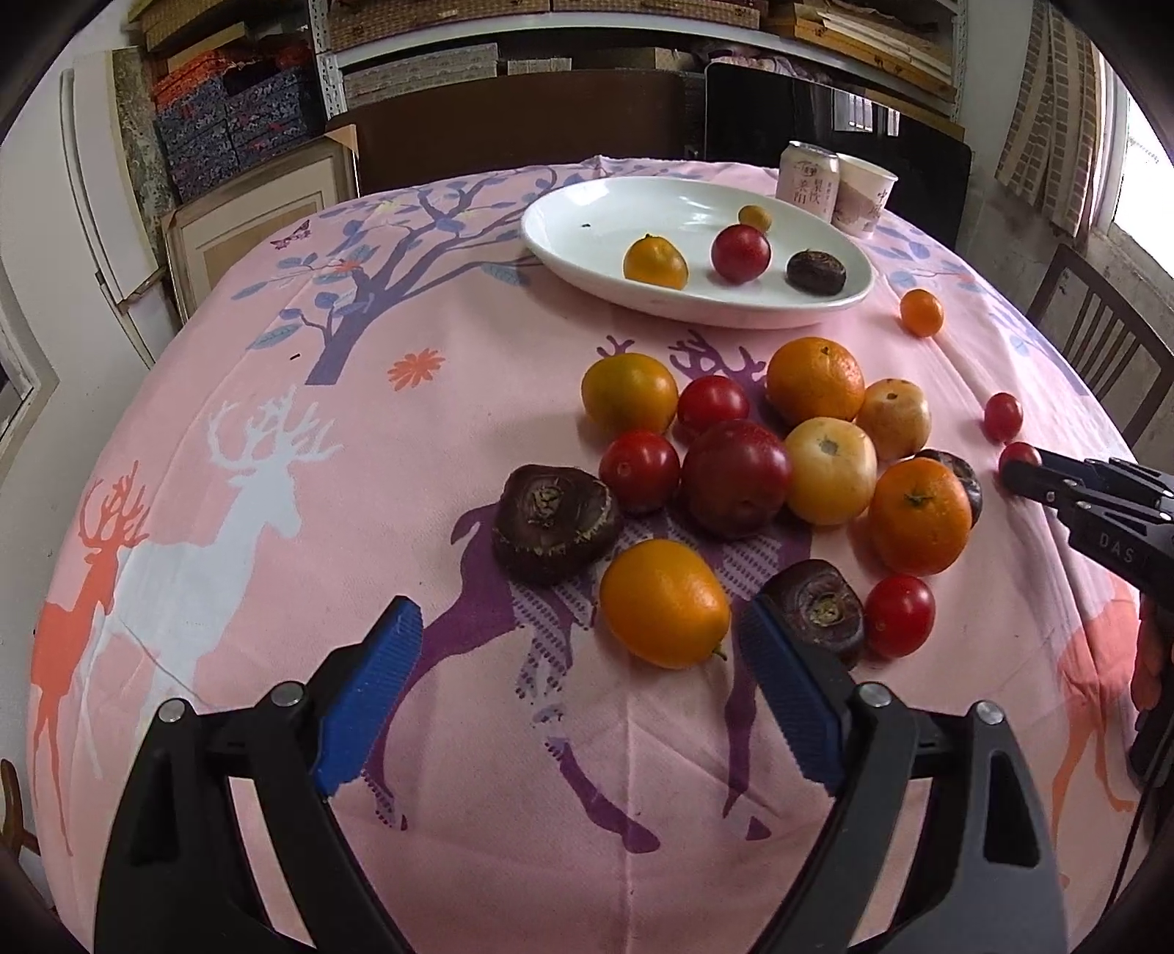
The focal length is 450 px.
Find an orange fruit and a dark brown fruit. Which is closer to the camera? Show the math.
Orange fruit: at (662, 601), depth ≈ 11.9 cm
Dark brown fruit: at (556, 521), depth ≈ 14.4 cm
Depths: 11.9 < 14.4
Closer to the camera: orange fruit
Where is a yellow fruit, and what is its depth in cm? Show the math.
Position in the image: (629, 392)
Endpoints: (581, 394), (677, 392)
Size in pixels = √((677 - 581)² + (394 - 392)²) = 96 px
Actual size ≈ 3.8 cm
Distance from the camera = focal length × actual size / size in pixels = 450 × 3.8 / 96 = 17.8 cm
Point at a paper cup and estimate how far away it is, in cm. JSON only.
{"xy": [866, 187], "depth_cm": 31.7}
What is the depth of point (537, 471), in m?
0.158
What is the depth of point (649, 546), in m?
0.129
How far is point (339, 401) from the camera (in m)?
0.215
